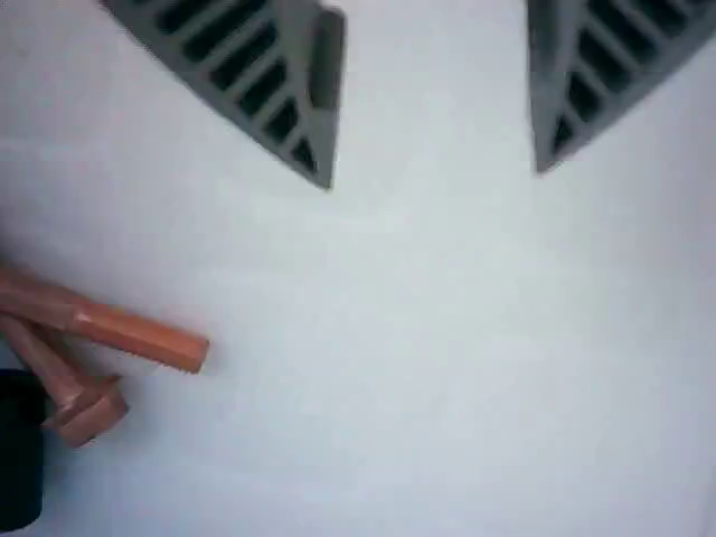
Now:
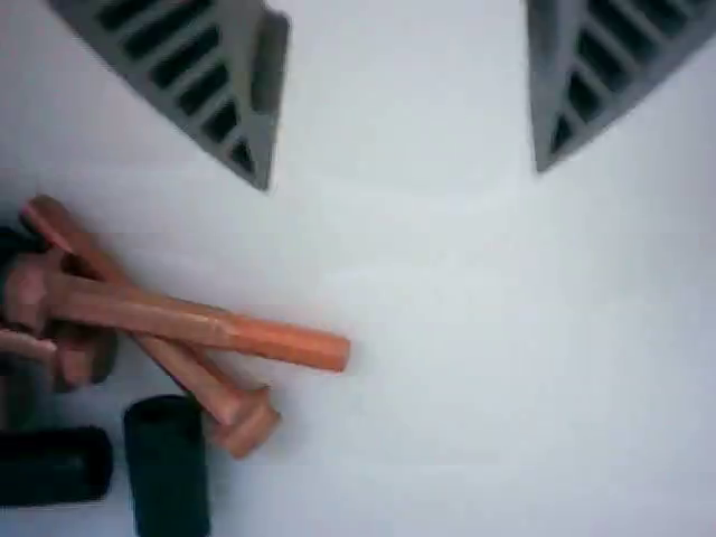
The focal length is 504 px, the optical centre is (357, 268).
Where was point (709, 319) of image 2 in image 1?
out of view
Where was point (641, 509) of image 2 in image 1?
out of view
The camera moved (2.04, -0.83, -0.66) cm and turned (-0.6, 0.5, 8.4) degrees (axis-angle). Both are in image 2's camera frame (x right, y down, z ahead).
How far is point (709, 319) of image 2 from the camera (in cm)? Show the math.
In image 1: out of view, so can't triangulate
Depth by eye: about 26.3 cm
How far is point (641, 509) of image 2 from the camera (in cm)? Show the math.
In image 1: out of view, so can't triangulate
Depth by eye: about 23.8 cm
